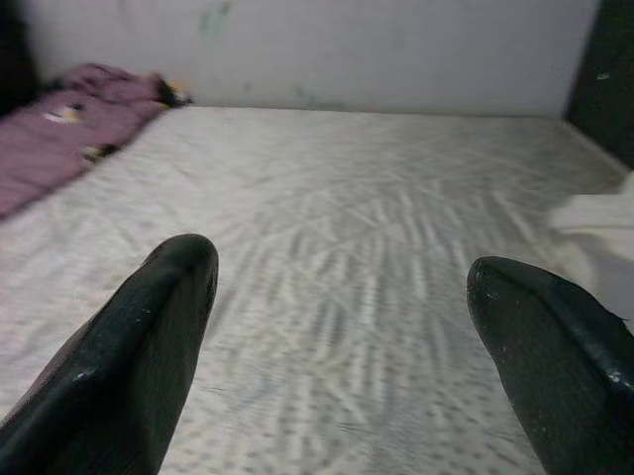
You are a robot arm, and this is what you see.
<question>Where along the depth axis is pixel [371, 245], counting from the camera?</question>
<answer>Depth: 27.7 in.</answer>
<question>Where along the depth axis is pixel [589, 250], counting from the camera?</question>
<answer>Depth: 21.8 in.</answer>
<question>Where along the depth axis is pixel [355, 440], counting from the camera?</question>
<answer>Depth: 16.1 in.</answer>
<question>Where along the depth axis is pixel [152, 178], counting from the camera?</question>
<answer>Depth: 37.2 in.</answer>
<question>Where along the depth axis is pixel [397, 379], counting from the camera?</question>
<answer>Depth: 18.5 in.</answer>
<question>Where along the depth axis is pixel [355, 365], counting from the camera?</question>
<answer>Depth: 19.2 in.</answer>
